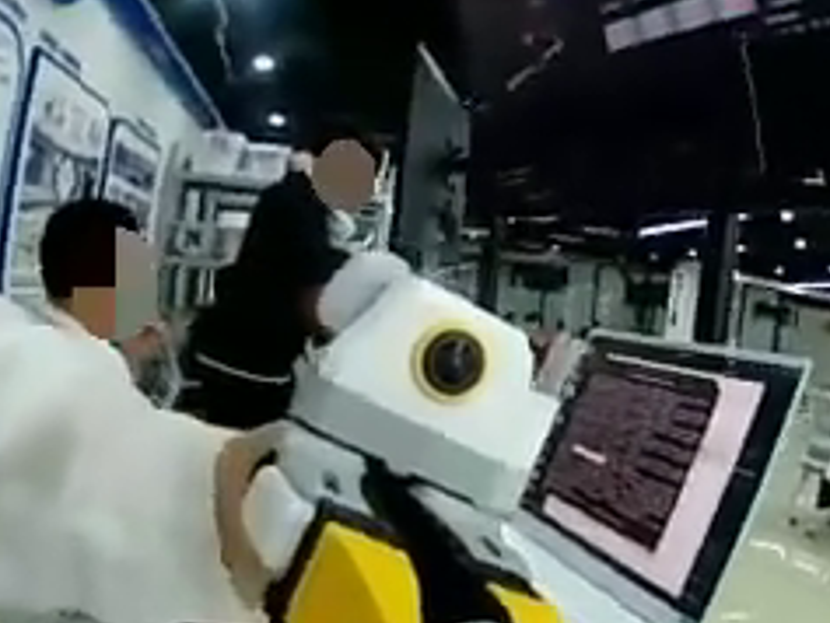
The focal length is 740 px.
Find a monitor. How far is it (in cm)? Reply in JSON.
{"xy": [667, 432], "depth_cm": 66.1}
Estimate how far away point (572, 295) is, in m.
4.796
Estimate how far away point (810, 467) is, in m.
4.708
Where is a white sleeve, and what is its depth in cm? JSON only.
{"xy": [68, 484], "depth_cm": 28.5}
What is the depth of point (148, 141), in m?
3.194
